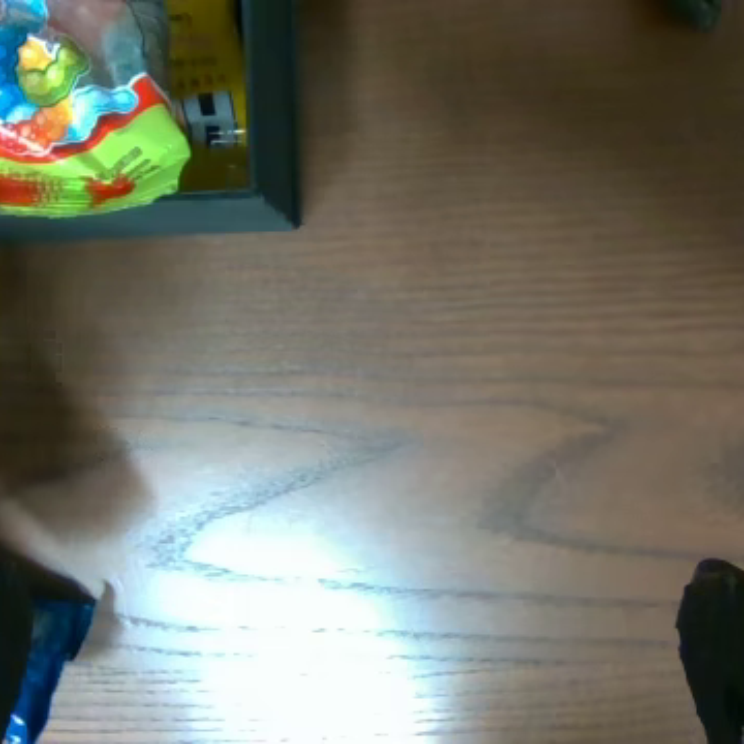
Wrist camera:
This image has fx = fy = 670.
### How far should you strafe to line up with the Haribo bag at (1, 114)? (Unit: inches)
3.6 in left

### Tool tip moves 10 in along its heading. Still short of the Haribo bag at (1, 114) afterwards?
Nope

### In image space from the wrist cam, does the gripper go up or down toward the Haribo bag at (1, 114)?
Up

